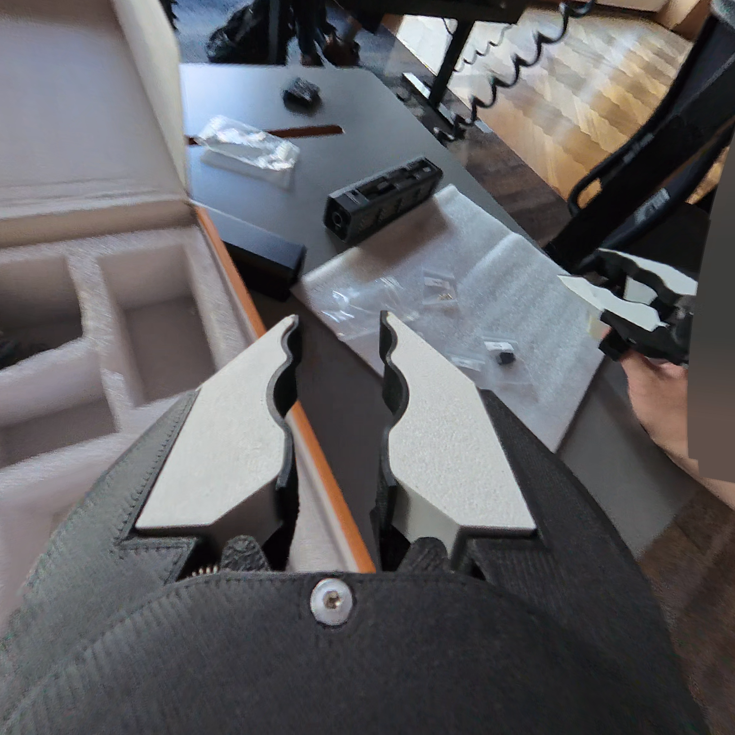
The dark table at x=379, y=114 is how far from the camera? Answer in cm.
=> Looks like 55.1 cm.
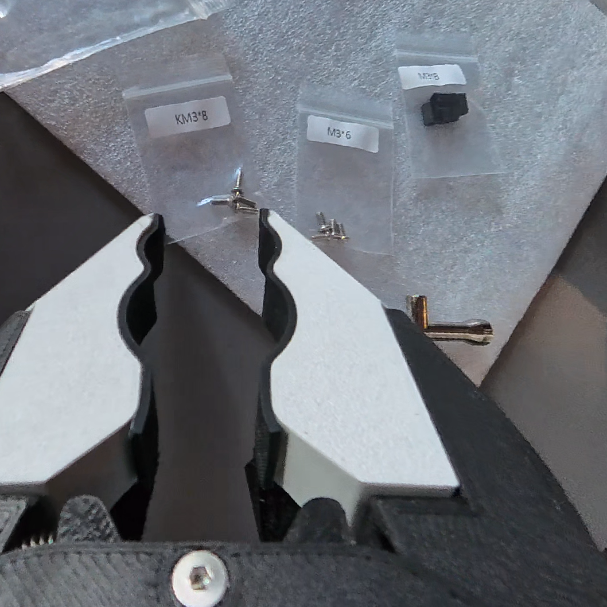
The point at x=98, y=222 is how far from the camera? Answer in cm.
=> Looks like 14.4 cm.
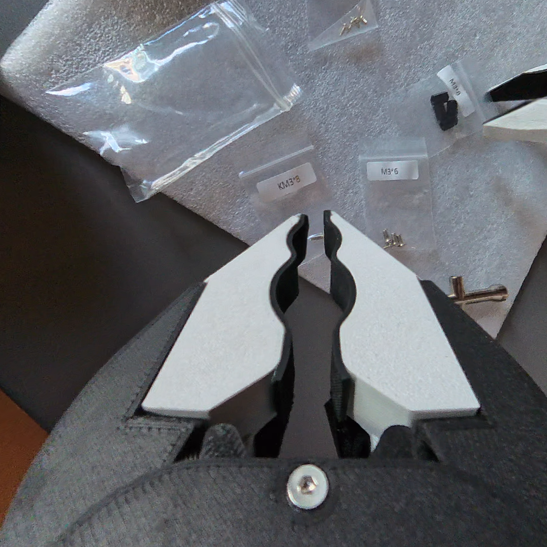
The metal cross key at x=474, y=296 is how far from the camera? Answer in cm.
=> Looks like 18.8 cm.
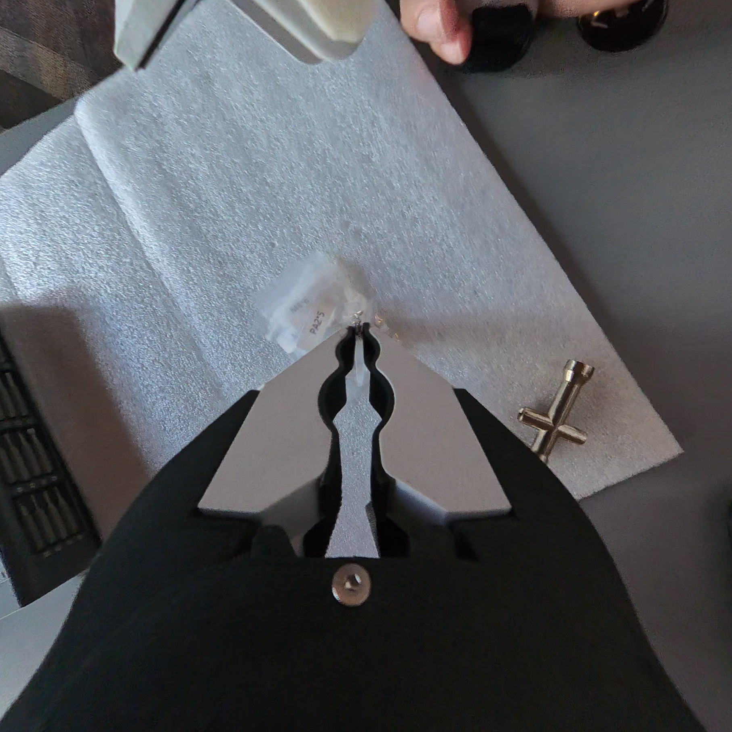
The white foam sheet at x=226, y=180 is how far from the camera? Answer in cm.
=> Looks like 17.0 cm.
